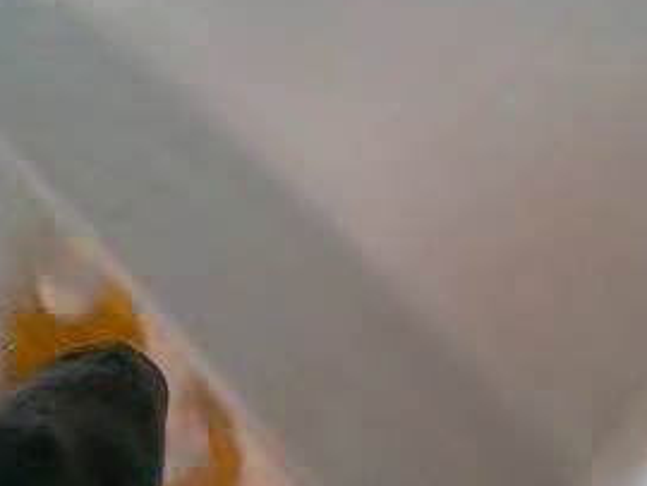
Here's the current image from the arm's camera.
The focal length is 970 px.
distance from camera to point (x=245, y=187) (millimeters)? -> About 340 mm
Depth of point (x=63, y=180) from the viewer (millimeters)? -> About 349 mm
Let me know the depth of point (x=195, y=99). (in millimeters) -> About 354 mm
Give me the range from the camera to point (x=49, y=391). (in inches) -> About 3.4 in
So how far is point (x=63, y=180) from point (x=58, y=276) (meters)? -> About 0.119 m
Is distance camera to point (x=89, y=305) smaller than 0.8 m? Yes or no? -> Yes
